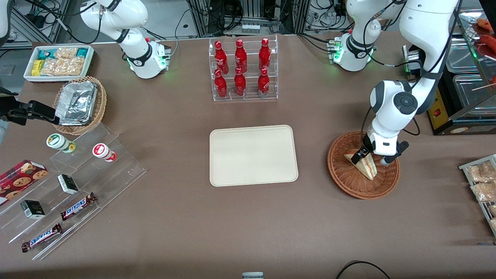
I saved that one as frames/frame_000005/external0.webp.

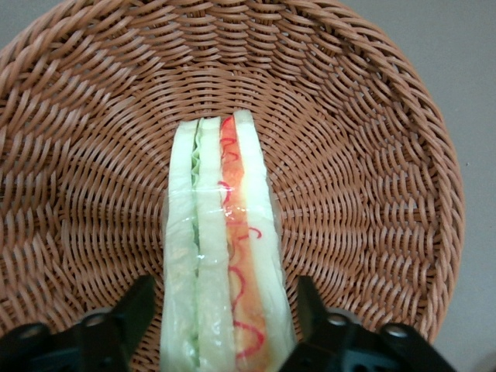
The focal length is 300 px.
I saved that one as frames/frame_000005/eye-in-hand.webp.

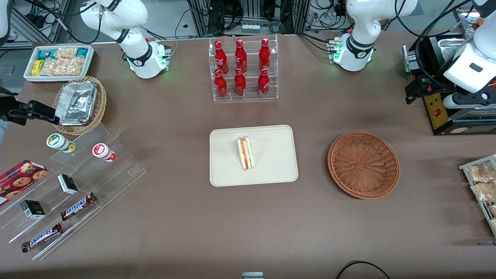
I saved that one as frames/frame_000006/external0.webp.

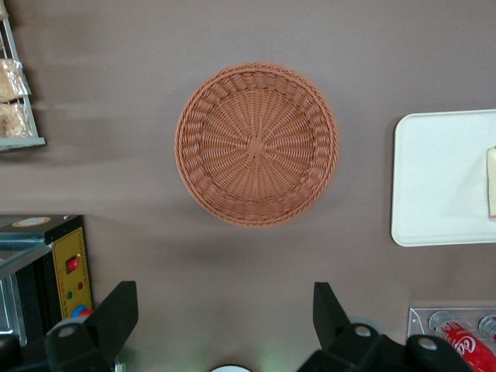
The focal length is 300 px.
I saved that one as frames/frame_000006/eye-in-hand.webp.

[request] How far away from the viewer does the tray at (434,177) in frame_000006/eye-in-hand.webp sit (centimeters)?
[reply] 59.2 cm
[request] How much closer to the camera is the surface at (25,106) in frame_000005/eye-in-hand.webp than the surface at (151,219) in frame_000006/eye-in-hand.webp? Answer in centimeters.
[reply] 45.7 cm
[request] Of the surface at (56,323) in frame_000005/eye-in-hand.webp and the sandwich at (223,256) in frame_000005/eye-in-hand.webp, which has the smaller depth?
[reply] The sandwich at (223,256) in frame_000005/eye-in-hand.webp
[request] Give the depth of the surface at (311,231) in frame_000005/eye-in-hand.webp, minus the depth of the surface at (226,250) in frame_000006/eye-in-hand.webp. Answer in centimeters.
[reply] -41.4 cm
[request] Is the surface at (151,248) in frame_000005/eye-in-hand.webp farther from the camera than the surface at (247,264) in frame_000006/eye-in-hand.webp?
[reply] Nope
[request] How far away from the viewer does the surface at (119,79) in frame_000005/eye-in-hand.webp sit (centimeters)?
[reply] 19.1 cm
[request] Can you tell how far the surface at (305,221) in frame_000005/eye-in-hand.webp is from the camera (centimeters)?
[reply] 21.8 cm
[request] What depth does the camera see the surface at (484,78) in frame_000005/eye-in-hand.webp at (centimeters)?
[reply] 24.2 cm
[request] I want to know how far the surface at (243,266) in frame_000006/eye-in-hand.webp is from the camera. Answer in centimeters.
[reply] 63.9 cm
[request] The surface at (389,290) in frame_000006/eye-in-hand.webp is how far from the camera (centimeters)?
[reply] 64.3 cm
